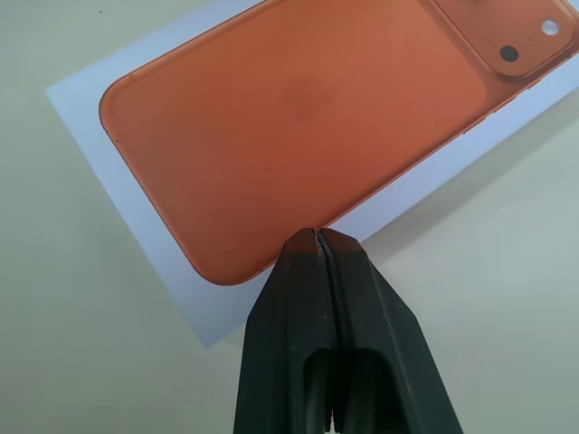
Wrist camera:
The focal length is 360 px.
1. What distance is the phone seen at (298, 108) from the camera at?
It's 113 millimeters away.
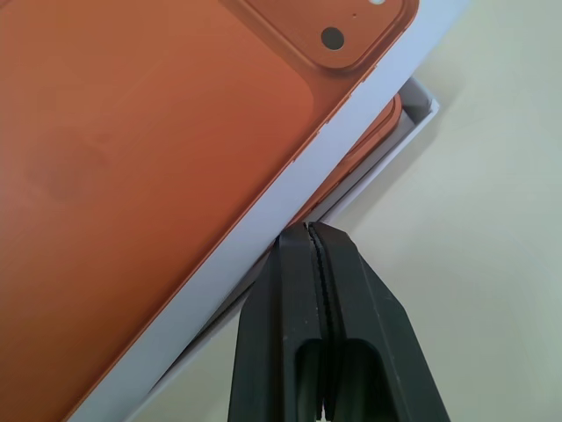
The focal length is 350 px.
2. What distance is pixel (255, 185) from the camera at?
It's 94 millimeters away.
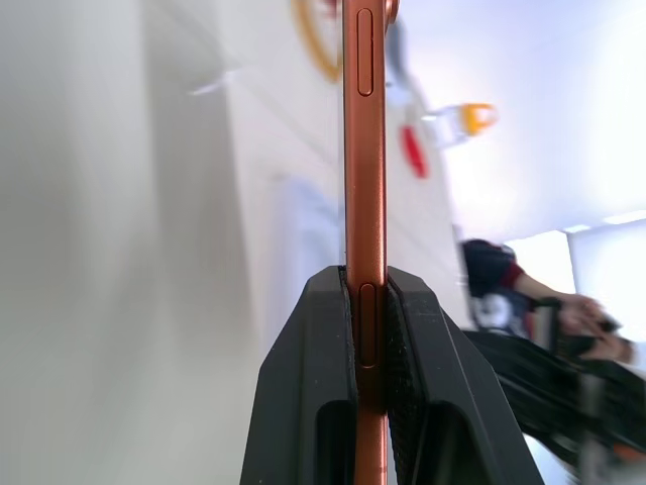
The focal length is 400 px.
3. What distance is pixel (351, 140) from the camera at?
It's 85 millimeters away.
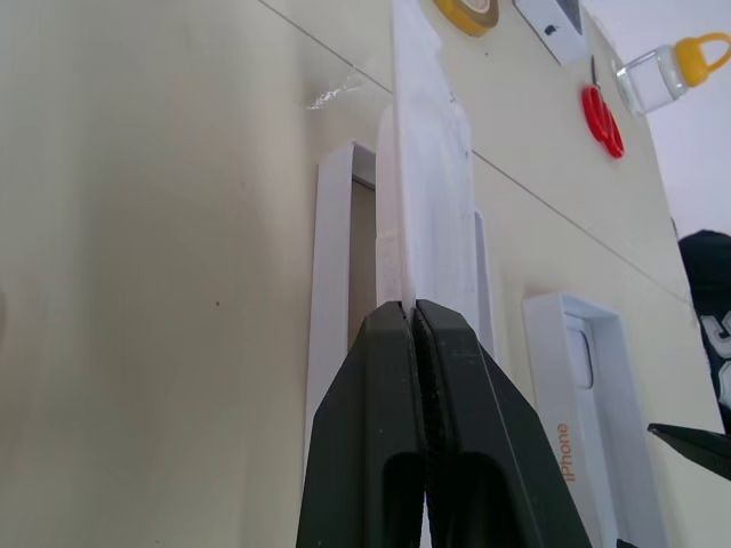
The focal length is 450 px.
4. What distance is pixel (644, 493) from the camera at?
It's 301 millimeters away.
